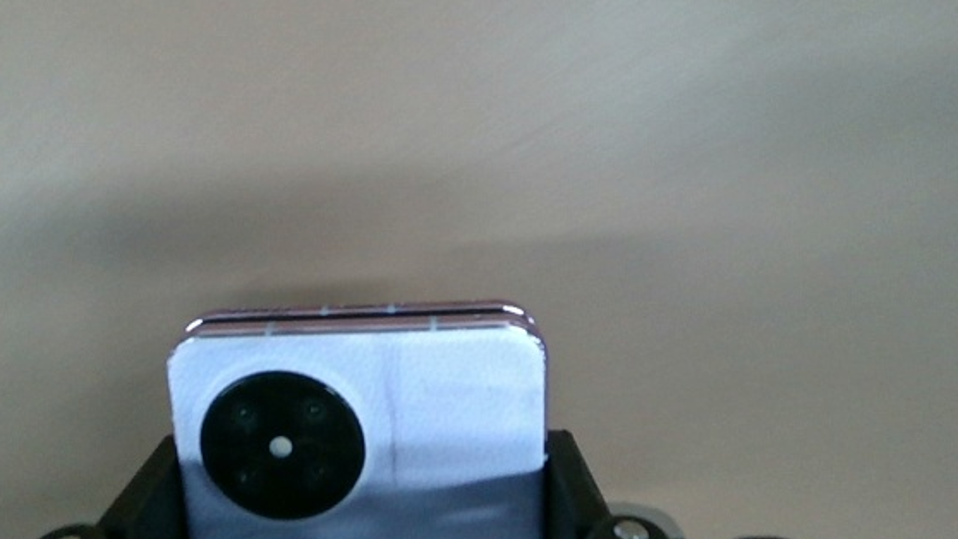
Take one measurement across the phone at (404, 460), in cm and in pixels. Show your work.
True size: about 7.2 cm
Opposite edges: (181, 460), (543, 460)
Size in the image = 543 - 181 = 362 px
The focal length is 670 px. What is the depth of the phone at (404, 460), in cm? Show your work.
Distance from the camera = focal length * true size / size in the image = 670 * 7.2 / 362 = 13.3 cm
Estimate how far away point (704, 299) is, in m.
0.230
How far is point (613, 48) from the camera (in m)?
0.222
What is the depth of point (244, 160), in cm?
22.4
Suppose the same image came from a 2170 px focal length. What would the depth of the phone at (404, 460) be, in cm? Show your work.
Distance from the camera = focal length * true size / size in the image = 2170 * 7.2 / 362 = 43.2 cm
